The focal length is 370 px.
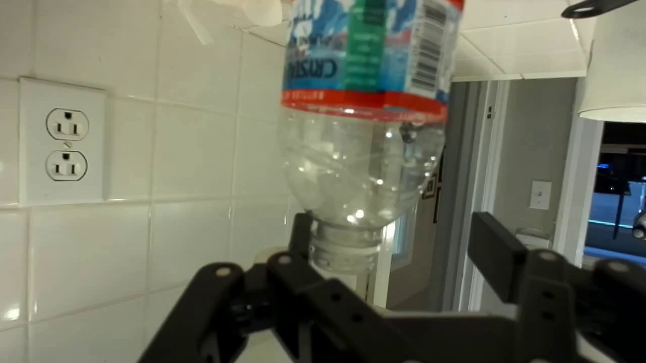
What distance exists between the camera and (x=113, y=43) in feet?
1.227

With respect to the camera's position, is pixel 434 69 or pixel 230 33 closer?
pixel 434 69

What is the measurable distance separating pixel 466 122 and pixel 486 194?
0.975 ft

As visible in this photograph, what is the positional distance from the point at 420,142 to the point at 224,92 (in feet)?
1.269

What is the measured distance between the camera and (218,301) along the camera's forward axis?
98 millimetres

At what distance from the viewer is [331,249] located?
0.155 metres

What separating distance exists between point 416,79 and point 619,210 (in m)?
3.228

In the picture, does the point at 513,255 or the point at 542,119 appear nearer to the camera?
the point at 513,255

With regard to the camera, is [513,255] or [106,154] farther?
[106,154]

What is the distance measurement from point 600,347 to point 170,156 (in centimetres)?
42.7

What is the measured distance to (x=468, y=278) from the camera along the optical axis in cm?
143.0

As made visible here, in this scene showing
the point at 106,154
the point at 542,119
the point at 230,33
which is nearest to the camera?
the point at 106,154

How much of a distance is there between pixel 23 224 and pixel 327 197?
1.094 ft

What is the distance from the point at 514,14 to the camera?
0.351m

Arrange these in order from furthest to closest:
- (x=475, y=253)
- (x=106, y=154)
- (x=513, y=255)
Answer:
1. (x=106, y=154)
2. (x=475, y=253)
3. (x=513, y=255)

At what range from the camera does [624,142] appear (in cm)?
261.1

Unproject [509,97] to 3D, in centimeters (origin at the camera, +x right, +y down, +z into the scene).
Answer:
(69.3, -32.9, 139.4)

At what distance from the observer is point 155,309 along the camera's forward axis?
0.449 metres

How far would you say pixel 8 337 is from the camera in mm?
342

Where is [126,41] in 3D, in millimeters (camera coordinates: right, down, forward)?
(-206, -148, 383)

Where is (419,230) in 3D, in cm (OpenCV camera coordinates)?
(78.5, 39.1, 311.2)

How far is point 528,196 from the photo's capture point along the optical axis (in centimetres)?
138.4
